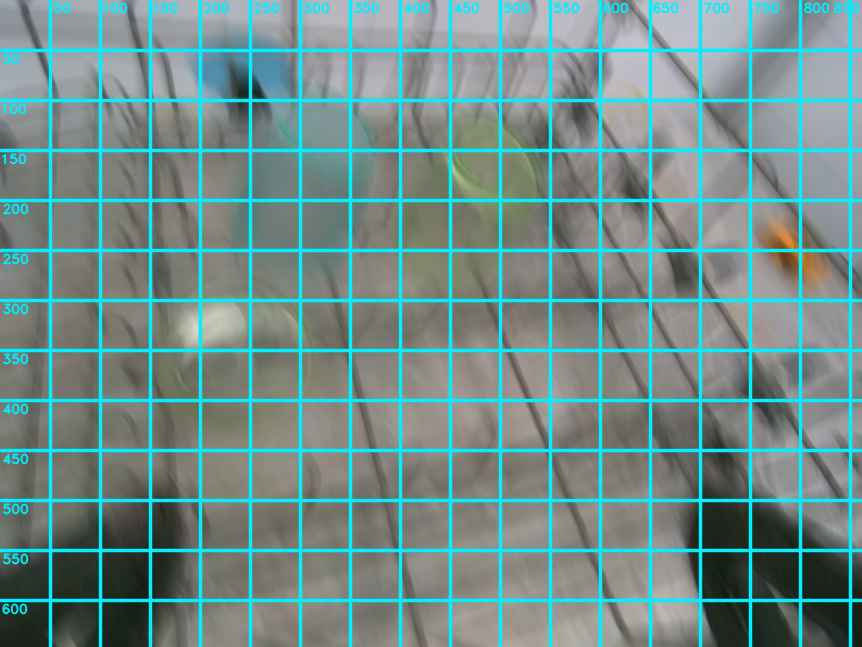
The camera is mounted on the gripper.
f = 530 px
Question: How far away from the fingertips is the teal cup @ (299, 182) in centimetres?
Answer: 22.7

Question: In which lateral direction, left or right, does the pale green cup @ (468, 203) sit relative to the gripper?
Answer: right

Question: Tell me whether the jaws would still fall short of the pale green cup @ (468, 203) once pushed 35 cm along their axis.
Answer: nope

